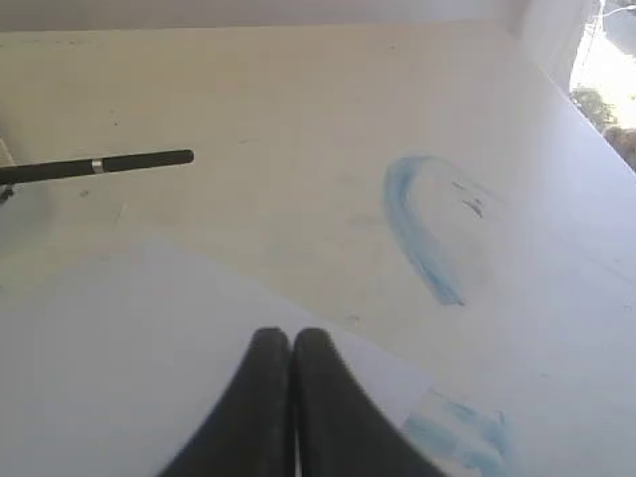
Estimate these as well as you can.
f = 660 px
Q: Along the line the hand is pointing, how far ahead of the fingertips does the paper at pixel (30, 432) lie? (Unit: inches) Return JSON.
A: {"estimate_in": 5.6}
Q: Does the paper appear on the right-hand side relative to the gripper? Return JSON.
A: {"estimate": false}
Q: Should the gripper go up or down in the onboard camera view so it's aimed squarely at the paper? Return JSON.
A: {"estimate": "down"}
